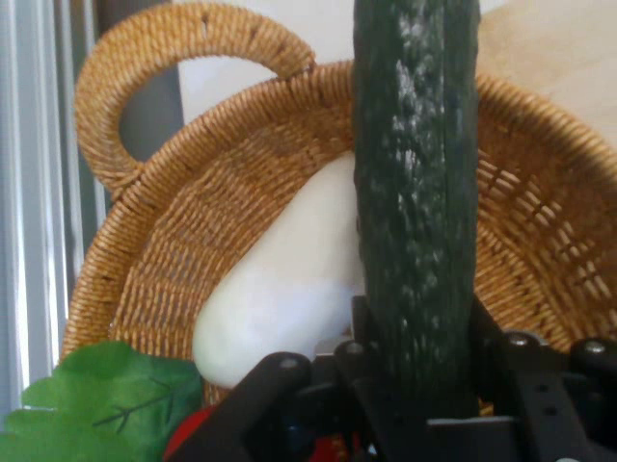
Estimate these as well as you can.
How far away from the viewer does the cucumber at x=417, y=192 sit, in millimetres? No need to be exact. I'd say 141 mm.
the depth at the point at x=293, y=231, in millimetres? No need to be exact. I'd estimate 255 mm.
Which is closer to the camera if you compare the basket at x=174, y=241 and the point at x=603, y=182? That would be the point at x=603, y=182.
Can you tell how far the point at x=506, y=63 is from the camera, in millimetres? No need to be exact. It's about 284 mm away.
How far does the camera sit from the point at x=337, y=39, in millimetres? No need to be exact. Estimated at 338 mm.
Give the 3D distance separating the cucumber at x=417, y=192 and the basket at x=174, y=241. (Unit: millimetres) No need to be exact. Estimated: 179 mm.
